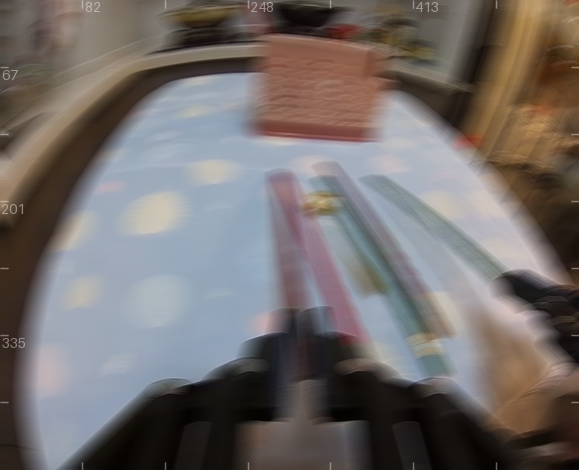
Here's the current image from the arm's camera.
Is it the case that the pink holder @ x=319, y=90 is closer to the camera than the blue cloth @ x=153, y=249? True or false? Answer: false
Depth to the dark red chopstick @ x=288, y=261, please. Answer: 20.3 centimeters from the camera.
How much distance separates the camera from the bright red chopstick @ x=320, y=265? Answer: The depth is 21.0 centimeters.
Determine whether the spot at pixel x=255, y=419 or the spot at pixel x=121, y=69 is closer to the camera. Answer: The spot at pixel x=255, y=419, I think.
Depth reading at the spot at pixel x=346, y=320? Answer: 17.9 centimeters, roughly.
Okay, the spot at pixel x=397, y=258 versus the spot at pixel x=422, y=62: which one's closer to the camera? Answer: Looks like the spot at pixel x=397, y=258.
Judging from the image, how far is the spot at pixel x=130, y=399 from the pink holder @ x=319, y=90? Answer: I'd say 38.1 centimeters.
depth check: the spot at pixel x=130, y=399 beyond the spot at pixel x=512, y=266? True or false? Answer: false
